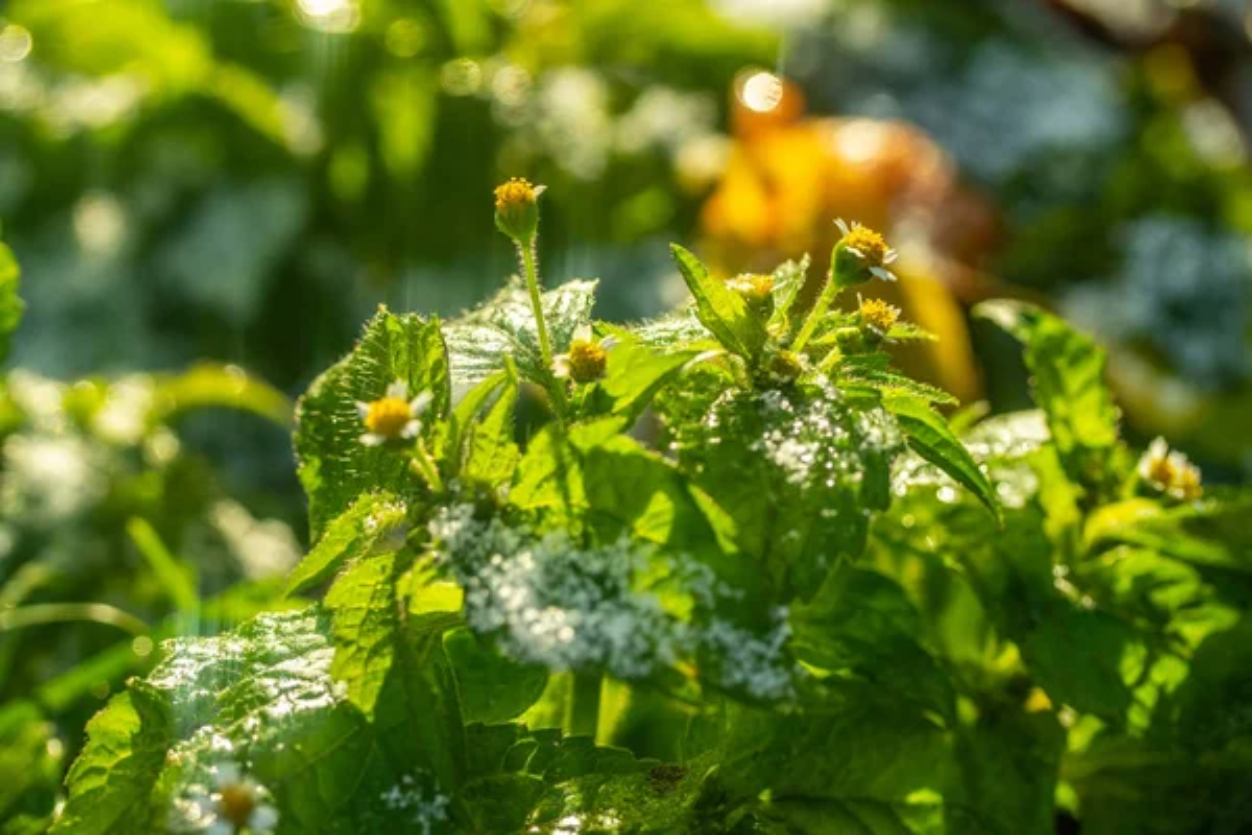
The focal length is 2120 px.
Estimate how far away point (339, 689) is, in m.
0.19
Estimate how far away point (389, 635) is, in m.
0.19
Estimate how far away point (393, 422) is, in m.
0.18
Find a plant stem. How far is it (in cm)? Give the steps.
Location: (543, 332)
Endpoints: (524, 247), (562, 422)
Apparent size = sqrt((562 - 524)^2 + (422 - 247)^2) = 179 px
Actual size: about 1.7 cm
Distance = focal length * actual size / apparent size = 2120 * 1.7 / 179 = 20.1 cm
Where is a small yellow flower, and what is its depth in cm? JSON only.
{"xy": [393, 416], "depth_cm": 18.4}
